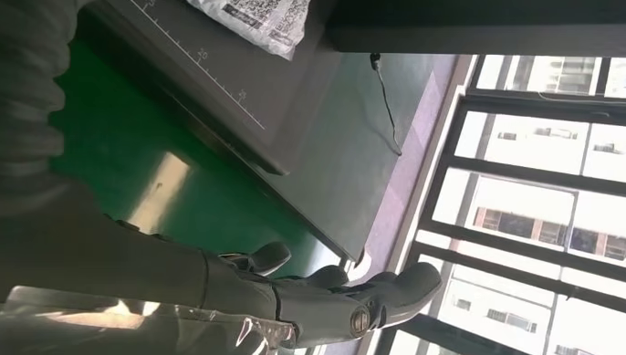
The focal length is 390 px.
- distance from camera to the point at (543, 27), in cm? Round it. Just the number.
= 33
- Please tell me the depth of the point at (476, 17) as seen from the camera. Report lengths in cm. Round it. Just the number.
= 36
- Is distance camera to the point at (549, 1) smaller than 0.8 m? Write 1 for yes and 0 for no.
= 1
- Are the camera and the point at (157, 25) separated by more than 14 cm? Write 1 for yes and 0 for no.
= 1
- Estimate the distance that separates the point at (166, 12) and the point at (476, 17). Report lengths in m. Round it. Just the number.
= 0.27
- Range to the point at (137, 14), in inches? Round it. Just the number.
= 10
